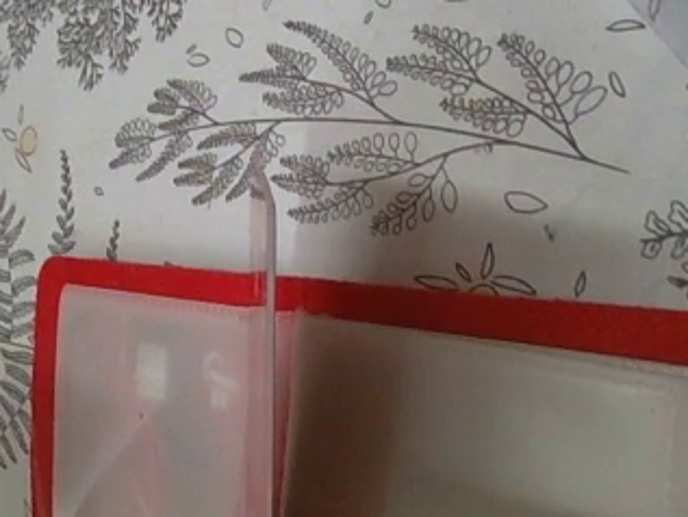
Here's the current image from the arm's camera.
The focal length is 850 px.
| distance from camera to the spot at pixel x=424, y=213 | 13.6 centimetres |
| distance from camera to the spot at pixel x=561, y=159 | 12.4 centimetres |
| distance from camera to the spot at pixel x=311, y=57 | 15.3 centimetres |
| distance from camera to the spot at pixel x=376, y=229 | 14.2 centimetres |
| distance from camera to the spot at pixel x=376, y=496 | 13.0 centimetres |
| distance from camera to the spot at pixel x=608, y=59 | 12.1 centimetres |
